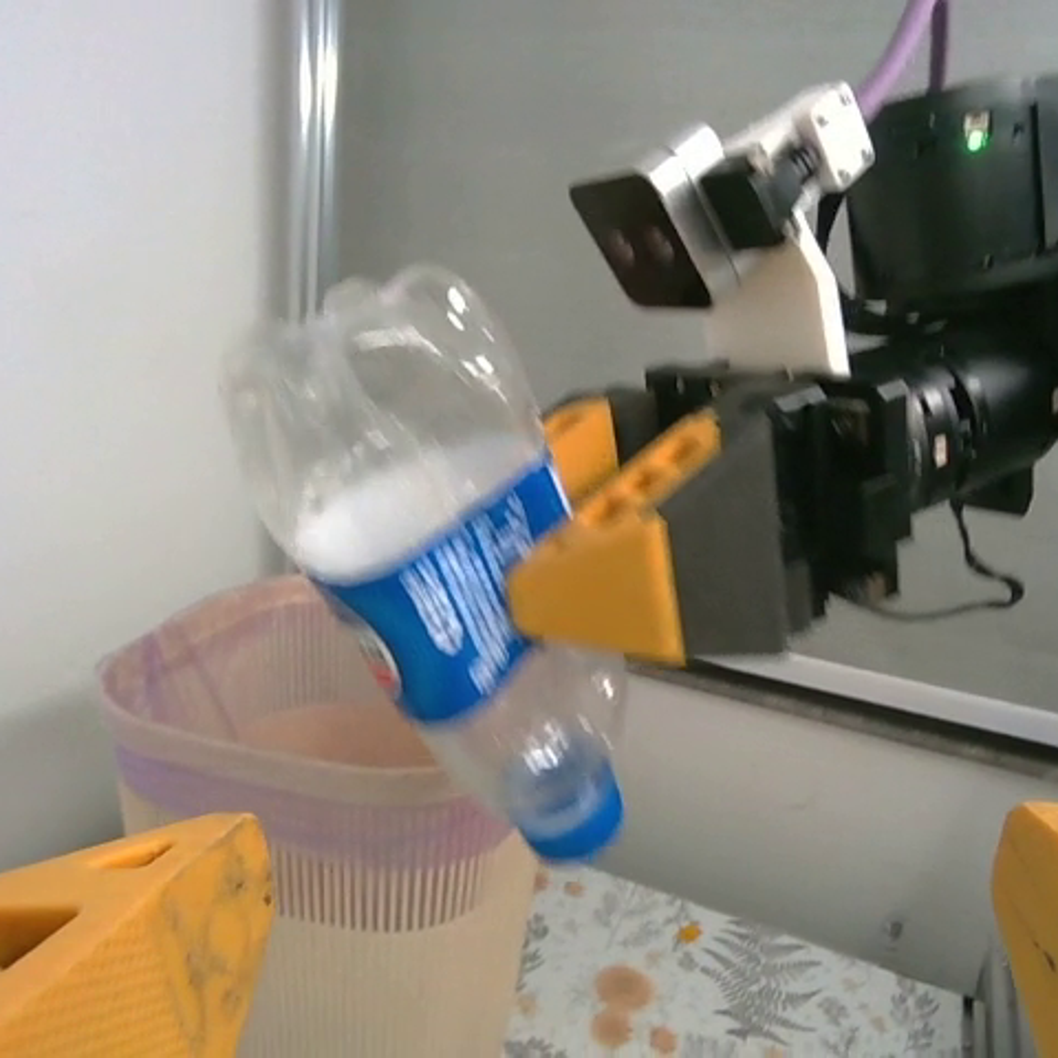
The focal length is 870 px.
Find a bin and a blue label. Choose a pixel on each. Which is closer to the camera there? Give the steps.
Bin: pixel (250, 706), depth ~ 61.4 cm
Blue label: pixel (439, 616), depth ~ 18.9 cm
Depths: 18.9 < 61.4
Closer to the camera: blue label
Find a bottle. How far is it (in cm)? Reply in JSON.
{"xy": [382, 417], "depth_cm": 19.3}
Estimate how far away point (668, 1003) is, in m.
0.668
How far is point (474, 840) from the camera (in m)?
0.448
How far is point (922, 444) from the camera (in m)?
0.250
